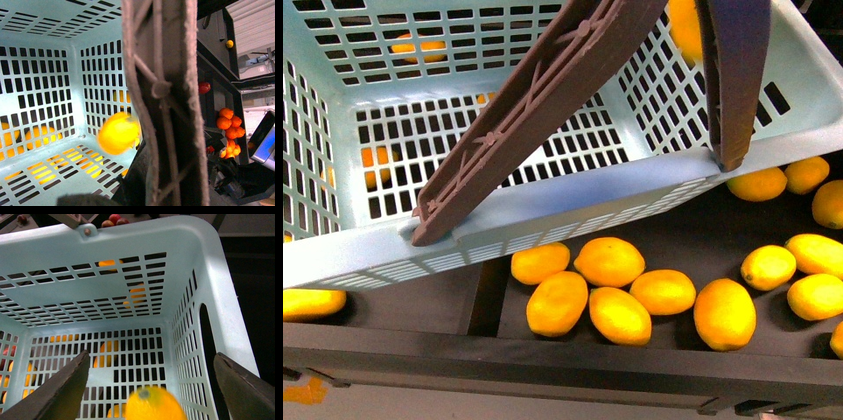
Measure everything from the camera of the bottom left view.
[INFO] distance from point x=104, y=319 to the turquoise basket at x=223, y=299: 9.5 inches
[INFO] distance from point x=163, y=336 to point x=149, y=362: 2.2 inches
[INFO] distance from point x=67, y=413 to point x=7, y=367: 12.8 inches
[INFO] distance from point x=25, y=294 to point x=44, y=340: 5.7 inches
